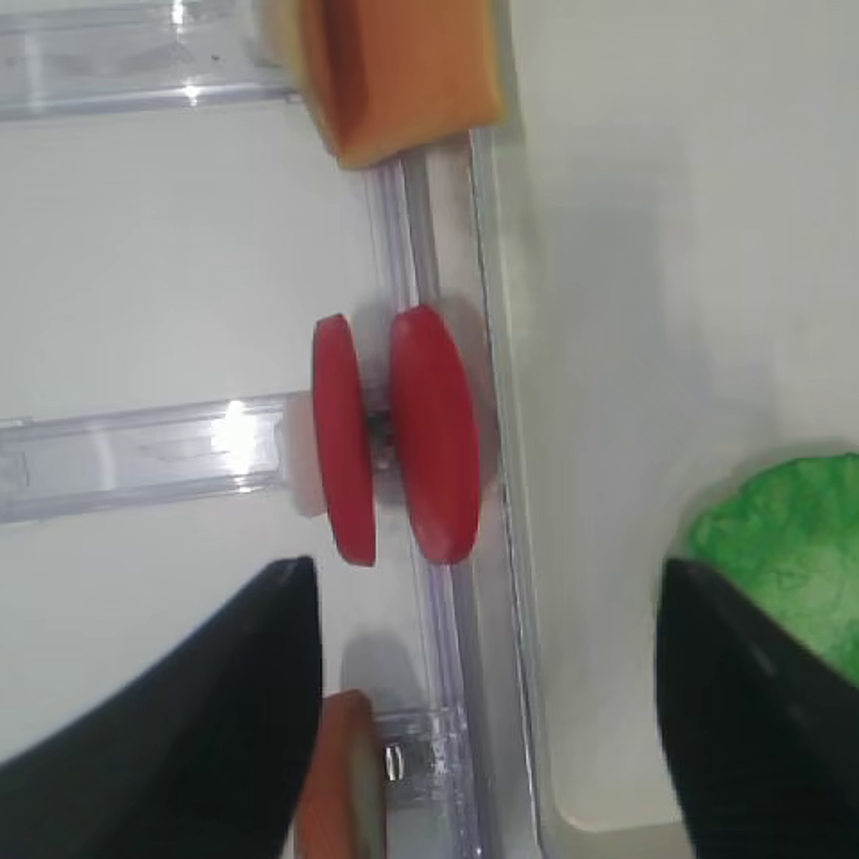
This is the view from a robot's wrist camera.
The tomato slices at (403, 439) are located 6.7 inches from the end effector's fingertips.
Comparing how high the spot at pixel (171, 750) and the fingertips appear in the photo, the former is lower.
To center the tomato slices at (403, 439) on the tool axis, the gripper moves 1.0 inches left and 2.0 inches down.
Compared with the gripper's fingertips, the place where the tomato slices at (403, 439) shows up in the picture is higher.
